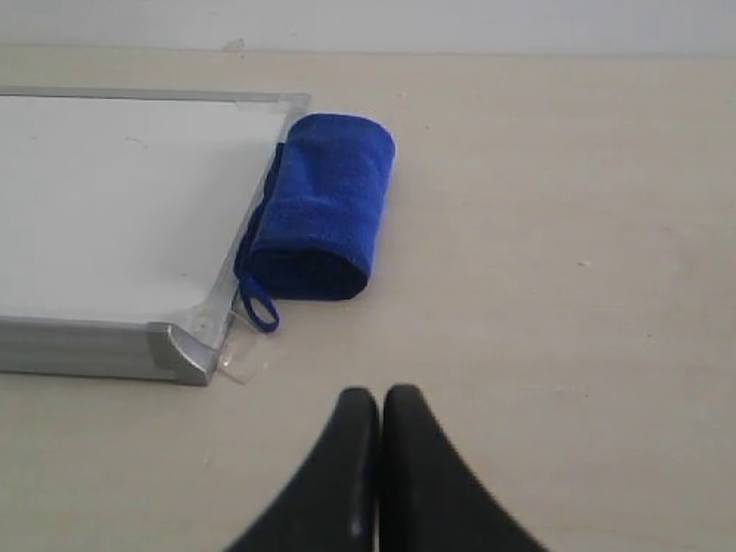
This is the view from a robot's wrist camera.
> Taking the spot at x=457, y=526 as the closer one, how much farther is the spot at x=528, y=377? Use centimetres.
~27.1cm
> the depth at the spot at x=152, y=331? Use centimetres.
~33.8cm
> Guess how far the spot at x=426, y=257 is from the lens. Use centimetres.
~42.0cm
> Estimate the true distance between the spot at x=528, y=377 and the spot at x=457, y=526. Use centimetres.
~28.0cm
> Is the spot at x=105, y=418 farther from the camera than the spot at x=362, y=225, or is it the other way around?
The spot at x=362, y=225
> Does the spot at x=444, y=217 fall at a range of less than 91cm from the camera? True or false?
True
